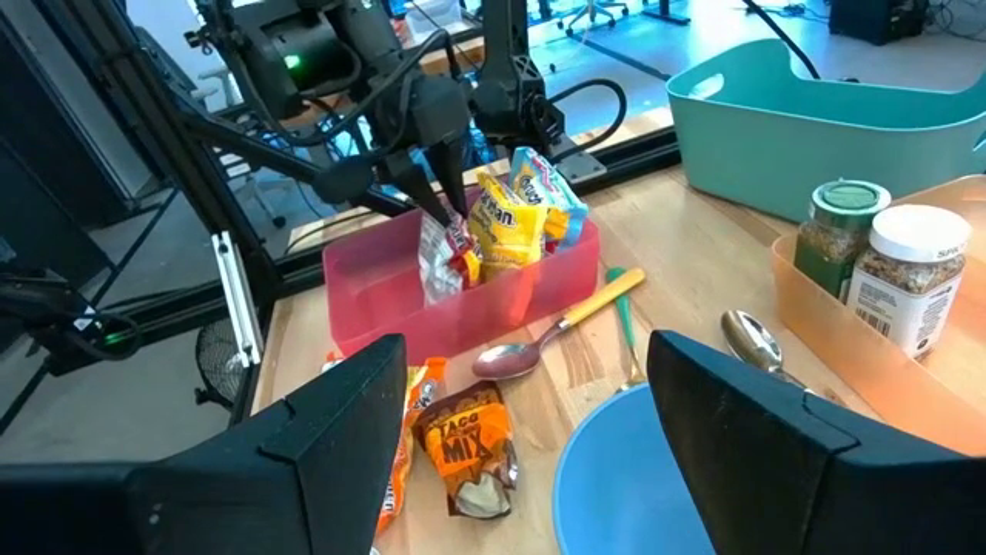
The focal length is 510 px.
whats the distance to the red packet near (449, 258) from the gripper fingers
Give it in meters. Digits only.
0.351

